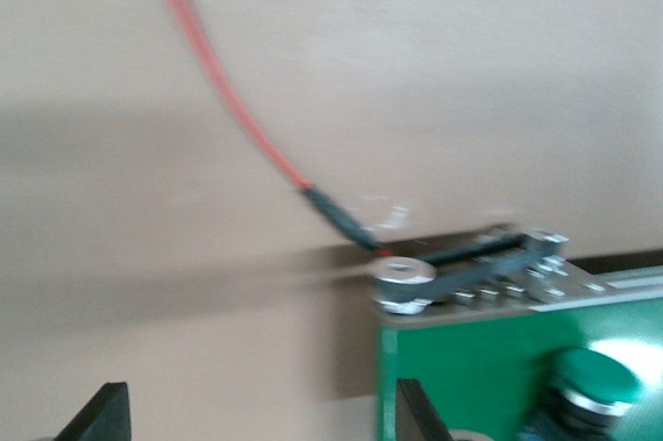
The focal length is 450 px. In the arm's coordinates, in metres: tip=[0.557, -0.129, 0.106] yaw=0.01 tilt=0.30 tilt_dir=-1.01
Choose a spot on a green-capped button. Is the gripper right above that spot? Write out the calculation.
Green-capped button: at (591, 372)
Where the gripper would land: (245, 261)
Error right in the picture ≈ 0.180 m
Error up in the picture ≈ -0.050 m
Picture right, in the arm's axes = (cos(yaw), sin(yaw)) = (cos(0.01), sin(0.01)) = (1.000, 0.010)
Picture up, in the arm's axes = (-sin(yaw), cos(yaw)) = (-0.010, 1.000)
Move = error right × picture right + error up × picture up = 0.180 × (1.000, 0.010) + (-0.050) × (-0.010, 1.000) = (0.180, -0.048) m
Goal = tip + move = (0.557, -0.129) + (0.180, -0.048) = (0.737, -0.177) m
Distance to move = √(0.180² + (-0.048)²) = 0.186 m
Lined up (within 0.02 m)? 0.186 ≥ 0.02, so no
